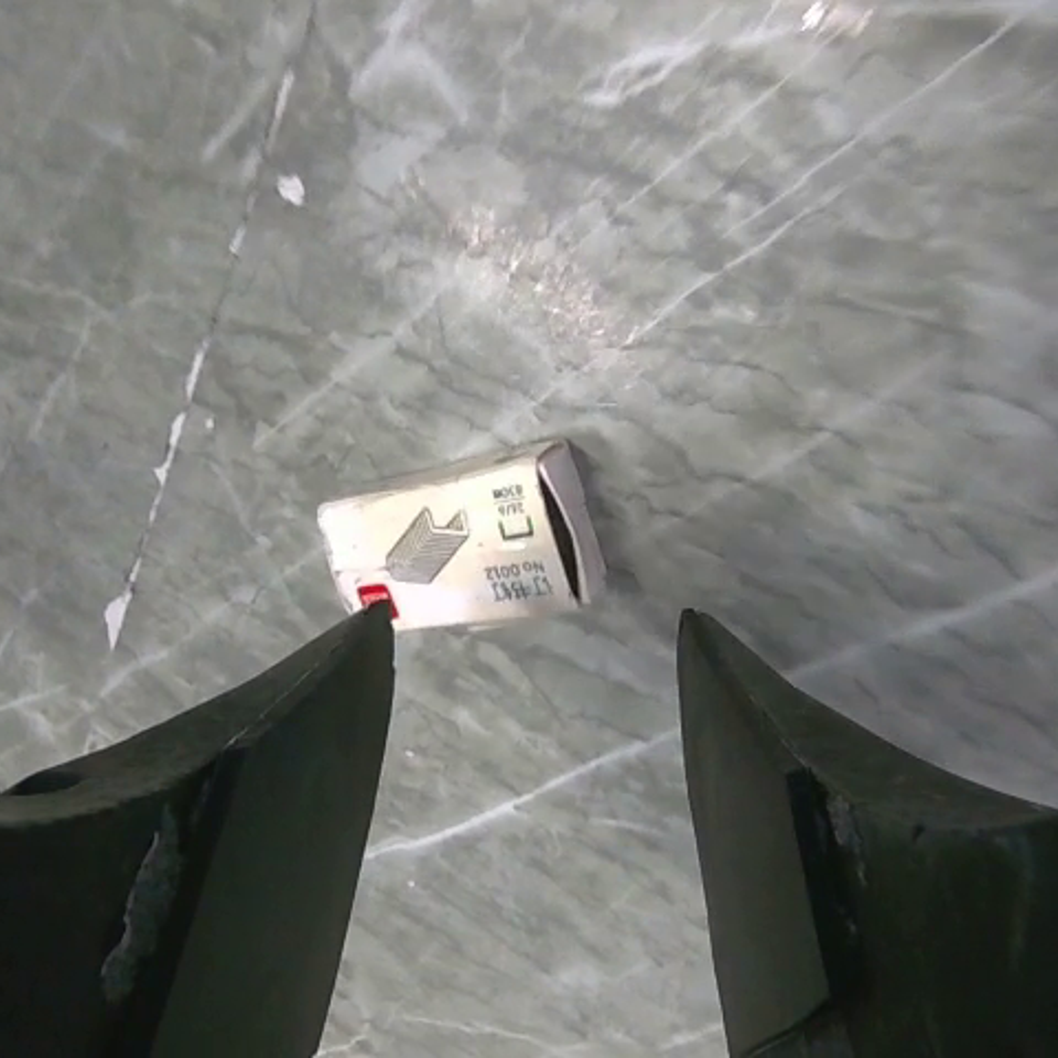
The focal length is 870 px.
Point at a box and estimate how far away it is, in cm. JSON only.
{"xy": [474, 541], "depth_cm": 17.1}
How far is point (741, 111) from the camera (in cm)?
14.1
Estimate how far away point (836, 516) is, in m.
0.158
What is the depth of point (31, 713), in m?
0.284
